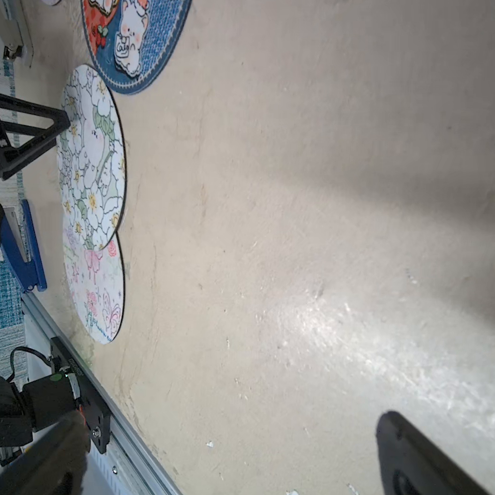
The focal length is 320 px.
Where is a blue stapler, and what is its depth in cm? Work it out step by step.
Pixel: (1, 217)
Edges: (6, 208), (27, 291)
Apparent span = sqrt((27 - 6)^2 + (291 - 208)^2) = 86 px
Physical span: about 13.8 cm
Depth = focal length * physical span / apparent span = 320 * 13.8 / 86 = 51.3 cm
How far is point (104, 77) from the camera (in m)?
0.294
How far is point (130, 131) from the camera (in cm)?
27.8
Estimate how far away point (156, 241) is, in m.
0.272
